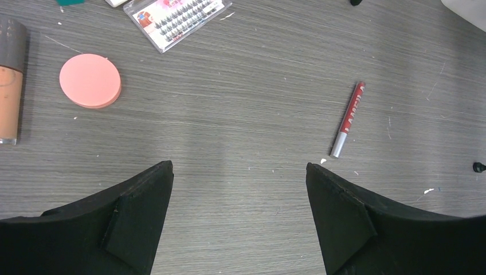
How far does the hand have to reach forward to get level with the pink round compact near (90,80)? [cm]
12.5 centimeters.

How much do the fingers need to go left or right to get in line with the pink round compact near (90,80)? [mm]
153 millimeters left.

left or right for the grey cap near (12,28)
Left.

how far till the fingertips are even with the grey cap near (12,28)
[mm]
140 millimeters.

